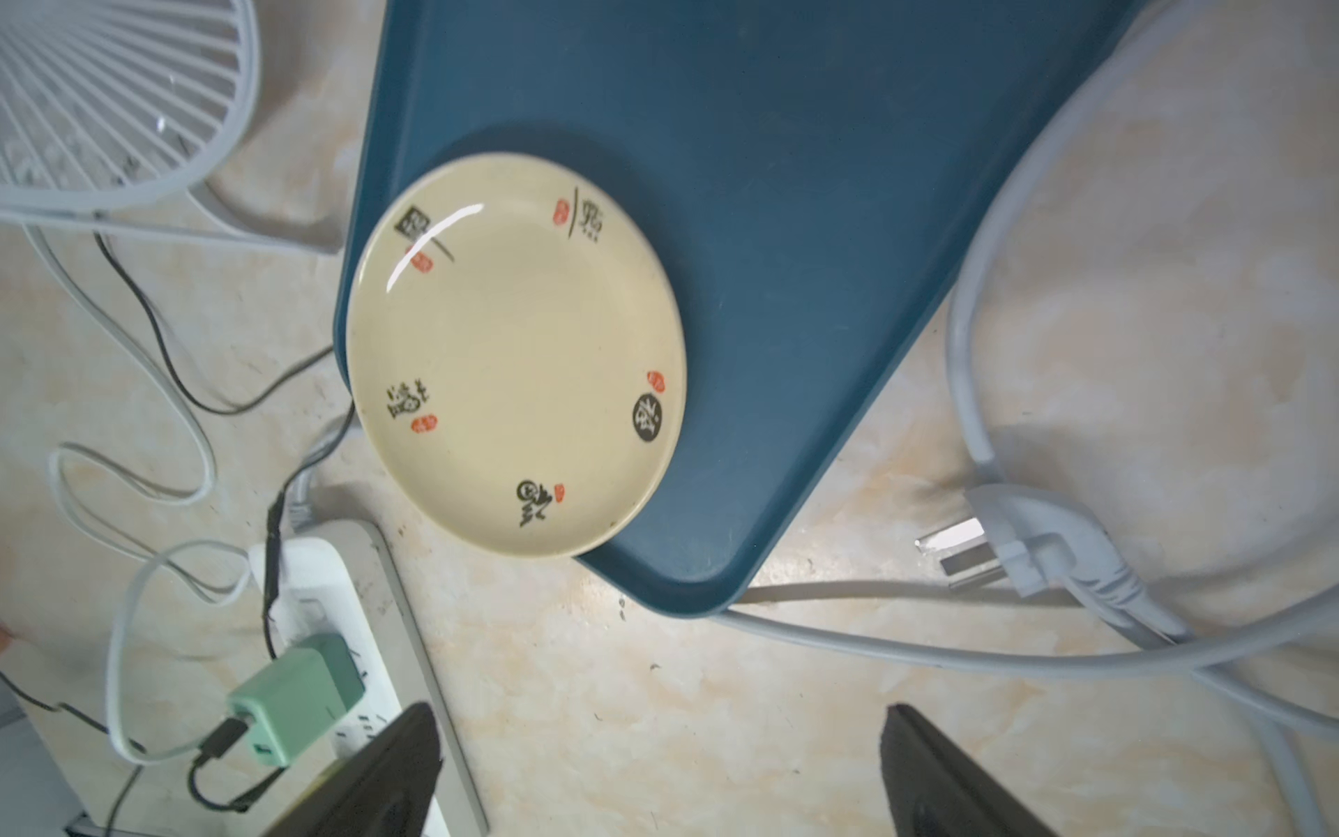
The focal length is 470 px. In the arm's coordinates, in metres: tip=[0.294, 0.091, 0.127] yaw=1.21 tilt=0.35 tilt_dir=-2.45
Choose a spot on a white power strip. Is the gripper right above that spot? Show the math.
White power strip: pixel (318, 571)
Where the gripper would land: (744, 490)
Gap right in the picture ≈ -0.221 m
Gap up in the picture ≈ -0.064 m
Picture right, in the arm's axes = (cos(yaw), sin(yaw)) = (cos(1.21), sin(1.21)) = (0.353, 0.936)
Picture up, in the arm's axes = (-sin(yaw), cos(yaw)) = (-0.936, 0.353)
Move = gap right × picture right + gap up × picture up = -0.221 × (0.353, 0.936) + (-0.064) × (-0.936, 0.353) = (-0.018, -0.229) m
Target = tip + move = (0.294, 0.091) + (-0.018, -0.229) = (0.276, -0.138) m
Distance to move = √((-0.018)² + (-0.229)²) = 0.230 m
Lined up (within 0.02 m)? 0.230 ≥ 0.02, so no
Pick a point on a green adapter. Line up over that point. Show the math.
Green adapter: pixel (298, 695)
Where the gripper would land: (744, 490)
Gap right in the picture ≈ -0.210 m
Gap up in the picture ≈ -0.111 m
Picture right, in the arm's axes = (cos(yaw), sin(yaw)) = (cos(1.21), sin(1.21)) = (0.353, 0.936)
Picture up, in the arm's axes = (-sin(yaw), cos(yaw)) = (-0.936, 0.353)
Move = gap right × picture right + gap up × picture up = -0.210 × (0.353, 0.936) + (-0.111) × (-0.936, 0.353) = (0.030, -0.236) m
Target = tip + move = (0.294, 0.091) + (0.030, -0.236) = (0.324, -0.145) m
Distance to move = √(0.030² + (-0.236)²) = 0.238 m
Lined up already (within 0.02 m)? 0.238 ≥ 0.02, so no
